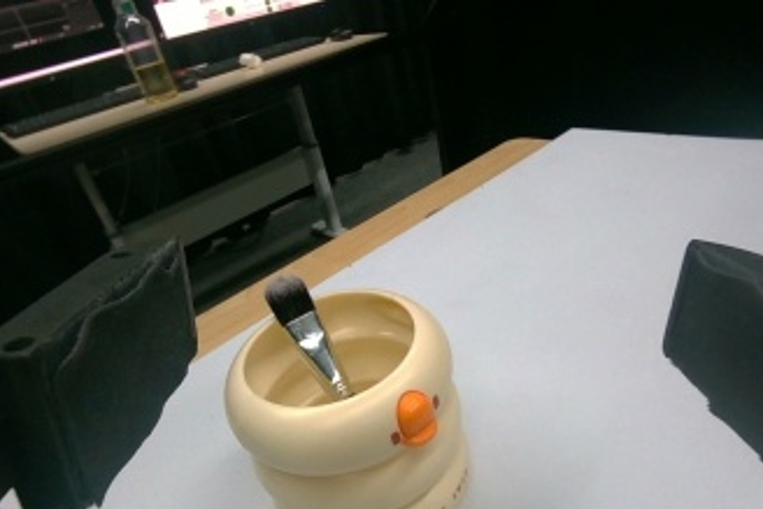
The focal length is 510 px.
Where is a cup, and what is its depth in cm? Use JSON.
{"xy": [350, 424], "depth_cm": 18.6}
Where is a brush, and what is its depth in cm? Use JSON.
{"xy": [305, 335], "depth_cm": 24.3}
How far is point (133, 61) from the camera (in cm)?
115.0
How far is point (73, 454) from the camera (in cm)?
6.3
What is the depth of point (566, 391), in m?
0.296
